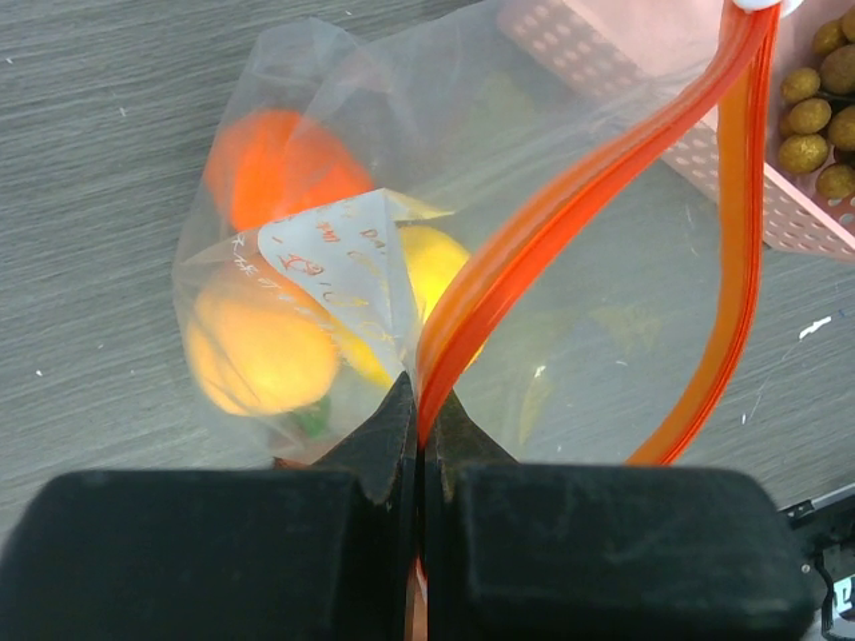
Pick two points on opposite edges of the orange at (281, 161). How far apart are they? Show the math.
Actual size ≈ 7.9 cm
Opposite edges: (207, 186), (340, 142)
Apparent size = sqrt((340 - 207)^2 + (186 - 142)^2) = 140 px
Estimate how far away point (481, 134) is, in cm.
32.6
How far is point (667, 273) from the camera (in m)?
0.374
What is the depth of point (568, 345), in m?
0.368
